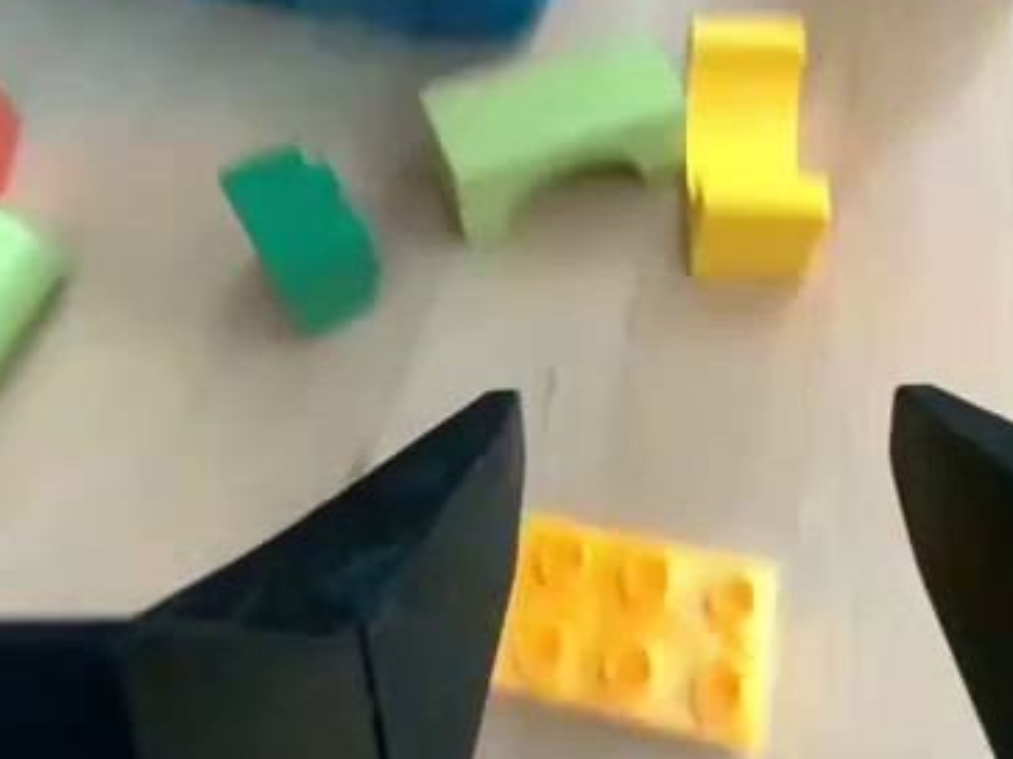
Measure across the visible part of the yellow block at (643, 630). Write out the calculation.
Real size ≈ 3.1 cm
Edges: (625, 720), (662, 542)
Apparent size = √((662 − 625)² + (720 − 542)²) = 182 px
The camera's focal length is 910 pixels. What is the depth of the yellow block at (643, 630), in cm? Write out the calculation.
Depth = focal length × real size ÷ apparent size = 910 × 3.1 ÷ 182 = 15.5 cm
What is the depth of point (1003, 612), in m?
0.08
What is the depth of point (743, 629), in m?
0.16
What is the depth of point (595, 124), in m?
0.21
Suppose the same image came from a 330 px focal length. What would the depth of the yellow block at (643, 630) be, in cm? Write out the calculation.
Depth = focal length × real size ÷ apparent size = 330 × 3.1 ÷ 182 = 5.6 cm
